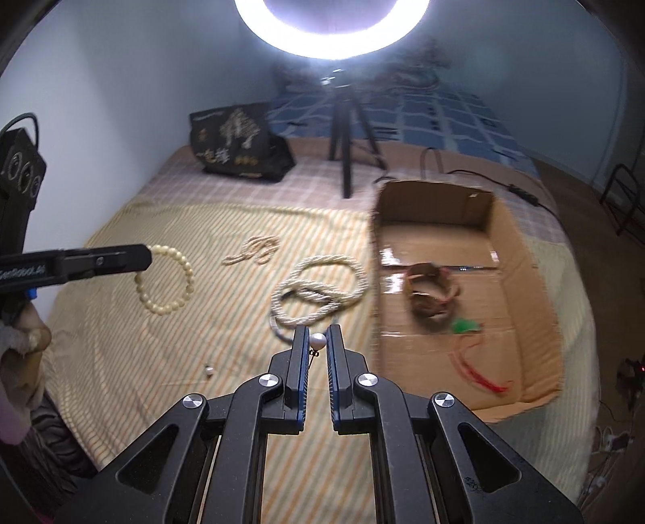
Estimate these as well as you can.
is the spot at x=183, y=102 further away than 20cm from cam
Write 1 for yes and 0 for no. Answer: 1
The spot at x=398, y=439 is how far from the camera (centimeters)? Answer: 5.1
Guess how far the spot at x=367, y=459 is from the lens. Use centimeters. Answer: 16.0
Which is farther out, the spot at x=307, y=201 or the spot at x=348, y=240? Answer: spot at x=307, y=201
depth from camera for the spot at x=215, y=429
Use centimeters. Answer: 6.2
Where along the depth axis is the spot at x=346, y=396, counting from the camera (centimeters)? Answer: 7.3
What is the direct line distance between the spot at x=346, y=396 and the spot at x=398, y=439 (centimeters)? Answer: 2.5
